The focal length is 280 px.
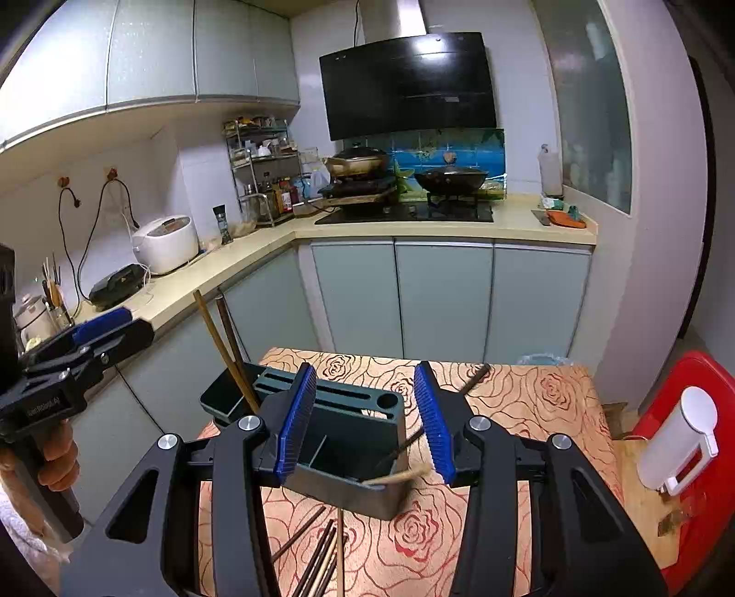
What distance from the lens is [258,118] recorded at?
1.199 m

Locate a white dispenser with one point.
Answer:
(680, 436)

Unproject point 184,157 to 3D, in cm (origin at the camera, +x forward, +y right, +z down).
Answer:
(96.1, -81.3, -65.0)

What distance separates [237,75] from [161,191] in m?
0.678

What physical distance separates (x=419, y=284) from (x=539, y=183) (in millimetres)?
873

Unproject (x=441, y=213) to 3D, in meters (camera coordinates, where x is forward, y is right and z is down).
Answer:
(1.087, 0.310, -0.359)

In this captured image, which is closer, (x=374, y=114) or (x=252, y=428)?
(x=252, y=428)

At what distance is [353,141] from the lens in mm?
1402

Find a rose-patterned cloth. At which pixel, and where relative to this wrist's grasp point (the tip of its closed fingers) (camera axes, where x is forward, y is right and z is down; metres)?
[528,404], offset (0.245, 0.260, 0.128)

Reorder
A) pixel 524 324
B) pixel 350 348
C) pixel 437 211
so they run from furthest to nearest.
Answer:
pixel 350 348 > pixel 437 211 > pixel 524 324

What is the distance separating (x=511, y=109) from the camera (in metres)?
1.023

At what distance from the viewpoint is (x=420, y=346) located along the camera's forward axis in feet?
4.053

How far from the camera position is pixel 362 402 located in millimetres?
241

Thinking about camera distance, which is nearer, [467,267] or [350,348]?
[467,267]

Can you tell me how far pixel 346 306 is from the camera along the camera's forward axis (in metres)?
1.277

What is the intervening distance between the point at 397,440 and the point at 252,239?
1135mm

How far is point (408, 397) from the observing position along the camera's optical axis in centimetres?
44.2

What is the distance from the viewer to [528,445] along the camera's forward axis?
6.9cm

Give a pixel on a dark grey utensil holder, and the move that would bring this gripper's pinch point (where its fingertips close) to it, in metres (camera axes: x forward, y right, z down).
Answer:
(354,441), offset (0.124, -0.011, 0.100)

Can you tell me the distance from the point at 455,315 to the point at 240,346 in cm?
82.8
